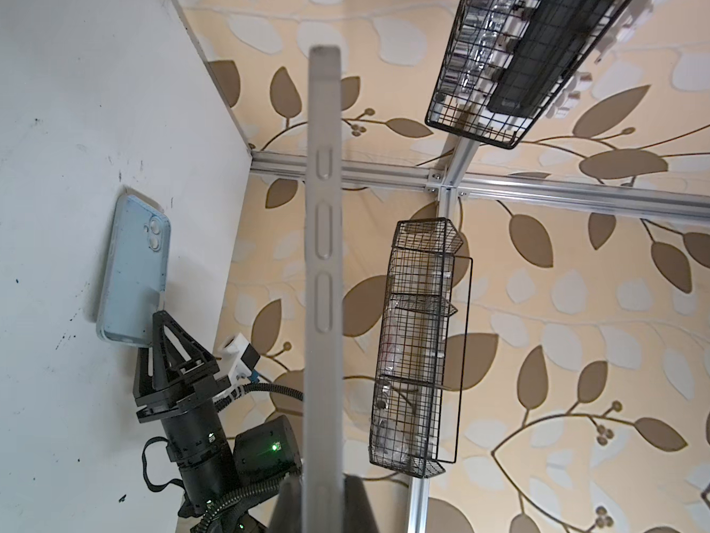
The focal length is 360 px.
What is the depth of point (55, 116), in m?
0.297
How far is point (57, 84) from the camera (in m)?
0.295
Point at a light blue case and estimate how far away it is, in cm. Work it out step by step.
Pixel: (140, 232)
Edge pixels: (125, 343), (148, 204)
Size in the image = √((148 − 125)² + (343 − 204)²) = 141 px
Actual size ≈ 15.4 cm
Distance from the camera = focal length × actual size / size in the image = 360 × 15.4 / 141 = 39.3 cm
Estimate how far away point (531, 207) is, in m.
0.726
